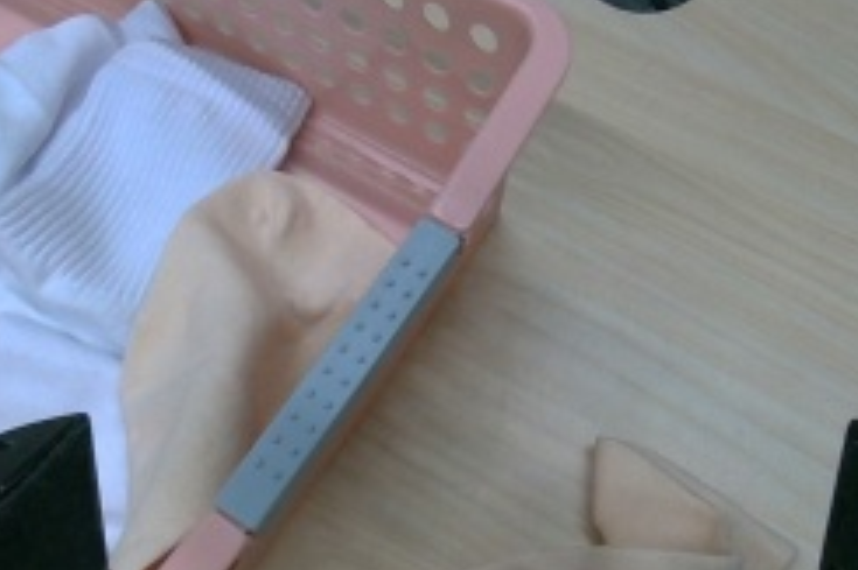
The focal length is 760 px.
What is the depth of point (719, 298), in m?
0.25
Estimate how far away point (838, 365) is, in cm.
23.9
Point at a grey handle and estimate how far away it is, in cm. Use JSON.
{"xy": [337, 382], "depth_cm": 16.1}
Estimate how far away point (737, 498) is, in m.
0.23
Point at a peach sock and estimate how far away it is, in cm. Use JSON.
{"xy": [236, 305], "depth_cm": 21.1}
